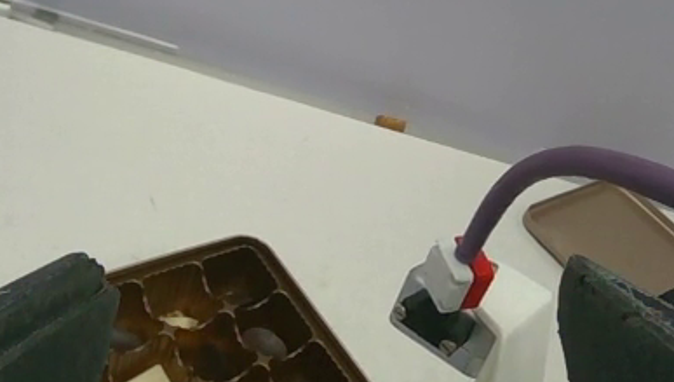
- camera-to-point at <248, 39> distance: 765 millimetres
- the point at <389, 56> distance from lens: 772 millimetres
- the point at <655, 74> depth value: 773 millimetres
